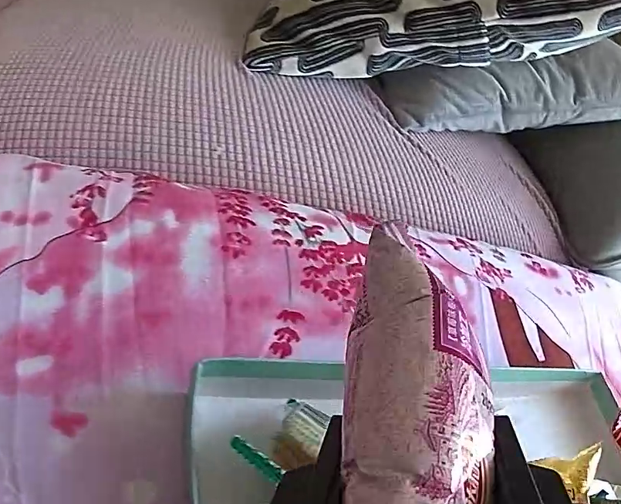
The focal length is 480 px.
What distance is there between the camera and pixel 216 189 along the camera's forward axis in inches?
12.87

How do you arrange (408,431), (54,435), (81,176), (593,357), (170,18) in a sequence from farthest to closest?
(170,18)
(593,357)
(81,176)
(54,435)
(408,431)

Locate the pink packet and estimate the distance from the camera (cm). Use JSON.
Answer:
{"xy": [414, 435], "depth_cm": 8.3}

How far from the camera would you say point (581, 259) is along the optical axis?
1.599ft

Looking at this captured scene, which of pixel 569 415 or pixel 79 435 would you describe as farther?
pixel 569 415

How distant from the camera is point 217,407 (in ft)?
0.699

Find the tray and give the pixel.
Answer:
(198, 435)

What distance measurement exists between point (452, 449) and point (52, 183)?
28.2cm

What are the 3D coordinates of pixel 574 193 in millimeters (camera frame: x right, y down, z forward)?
(318, -80, 514)

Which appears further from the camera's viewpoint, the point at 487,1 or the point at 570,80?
the point at 570,80

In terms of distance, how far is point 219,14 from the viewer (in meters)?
0.509

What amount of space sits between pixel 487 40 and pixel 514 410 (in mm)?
337

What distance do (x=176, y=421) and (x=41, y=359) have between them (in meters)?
0.074

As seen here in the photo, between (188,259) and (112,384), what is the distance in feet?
0.290

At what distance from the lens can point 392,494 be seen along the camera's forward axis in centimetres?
7.7

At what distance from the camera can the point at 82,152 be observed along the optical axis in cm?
31.0

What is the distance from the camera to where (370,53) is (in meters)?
0.430

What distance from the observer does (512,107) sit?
47.9cm

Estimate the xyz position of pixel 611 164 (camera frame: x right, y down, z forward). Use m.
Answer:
(0.365, -0.121, 0.498)
